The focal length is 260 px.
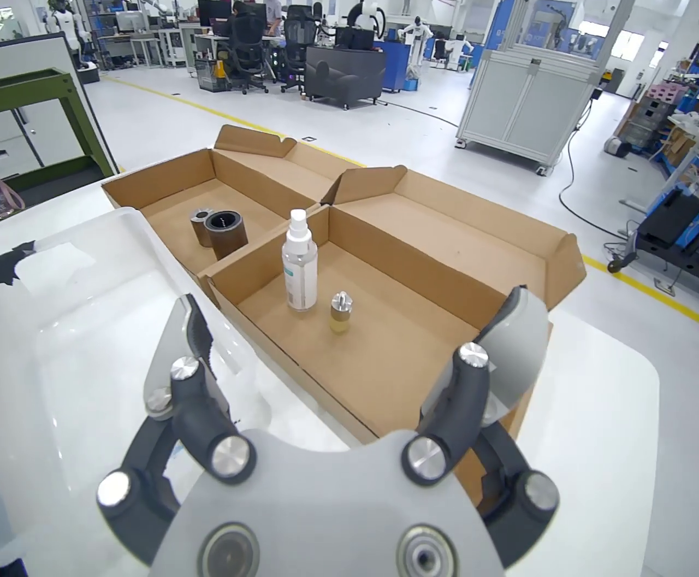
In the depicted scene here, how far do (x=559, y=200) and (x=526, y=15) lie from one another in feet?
4.804

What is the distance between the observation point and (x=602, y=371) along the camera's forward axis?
0.302 m

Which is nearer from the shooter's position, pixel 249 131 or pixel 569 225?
pixel 249 131

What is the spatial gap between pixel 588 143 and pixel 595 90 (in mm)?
1570

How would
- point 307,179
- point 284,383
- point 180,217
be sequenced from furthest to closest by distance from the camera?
point 307,179
point 180,217
point 284,383

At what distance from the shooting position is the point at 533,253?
43.2 centimetres

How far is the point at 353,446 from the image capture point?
247 millimetres

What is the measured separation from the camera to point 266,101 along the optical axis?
3261 mm

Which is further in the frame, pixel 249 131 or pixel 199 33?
pixel 199 33

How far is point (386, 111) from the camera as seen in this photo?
3229 mm

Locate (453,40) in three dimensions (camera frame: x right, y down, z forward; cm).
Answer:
(221.0, -466.2, 489.1)

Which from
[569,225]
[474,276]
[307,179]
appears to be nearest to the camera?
[474,276]

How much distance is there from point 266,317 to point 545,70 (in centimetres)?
259.0

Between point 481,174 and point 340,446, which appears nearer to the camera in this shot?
point 340,446

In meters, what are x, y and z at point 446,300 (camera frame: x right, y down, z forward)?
(0.140, 0.035, 0.351)

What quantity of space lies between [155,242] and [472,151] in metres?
2.782

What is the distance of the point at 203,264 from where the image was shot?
0.393 meters

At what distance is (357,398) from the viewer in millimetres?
274

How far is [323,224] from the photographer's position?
41.4 cm

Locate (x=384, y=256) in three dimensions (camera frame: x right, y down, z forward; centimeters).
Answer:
(6.0, -2.8, 38.6)

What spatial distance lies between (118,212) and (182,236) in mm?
117

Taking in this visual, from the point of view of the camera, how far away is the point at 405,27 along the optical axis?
4.418 metres

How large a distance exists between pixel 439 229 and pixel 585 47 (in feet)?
8.860
